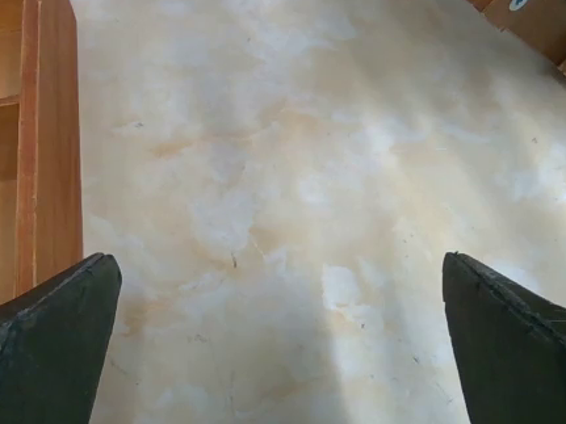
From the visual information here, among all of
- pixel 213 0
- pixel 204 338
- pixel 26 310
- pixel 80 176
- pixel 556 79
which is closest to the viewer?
pixel 26 310

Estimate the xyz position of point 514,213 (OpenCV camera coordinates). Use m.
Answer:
(0.092, 0.000, 0.226)

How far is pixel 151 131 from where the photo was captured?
9.56 inches

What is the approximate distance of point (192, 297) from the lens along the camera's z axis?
20.9cm

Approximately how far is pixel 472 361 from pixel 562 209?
124 millimetres

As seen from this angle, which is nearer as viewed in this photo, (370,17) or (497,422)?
(497,422)

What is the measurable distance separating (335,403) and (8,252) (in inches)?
5.23

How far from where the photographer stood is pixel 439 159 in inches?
9.33

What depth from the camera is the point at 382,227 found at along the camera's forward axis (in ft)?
0.73

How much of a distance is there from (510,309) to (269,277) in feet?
0.38

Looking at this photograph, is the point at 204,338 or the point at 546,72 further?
the point at 546,72

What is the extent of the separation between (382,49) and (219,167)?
9.8cm

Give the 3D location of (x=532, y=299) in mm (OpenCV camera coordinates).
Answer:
(48, 17, 111)

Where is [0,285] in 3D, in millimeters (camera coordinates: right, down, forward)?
(-104, 27, 208)

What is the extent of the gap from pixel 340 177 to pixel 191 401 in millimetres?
103

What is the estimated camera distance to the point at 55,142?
20.4cm

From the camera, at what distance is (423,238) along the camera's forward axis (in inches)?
8.69

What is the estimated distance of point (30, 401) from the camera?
0.318ft

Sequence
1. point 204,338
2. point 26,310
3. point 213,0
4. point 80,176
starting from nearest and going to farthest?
point 26,310 → point 204,338 → point 80,176 → point 213,0

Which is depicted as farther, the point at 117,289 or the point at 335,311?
the point at 335,311

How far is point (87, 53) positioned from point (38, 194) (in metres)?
0.11

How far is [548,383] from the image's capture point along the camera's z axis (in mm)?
94

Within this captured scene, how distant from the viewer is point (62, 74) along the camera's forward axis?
22.9 centimetres
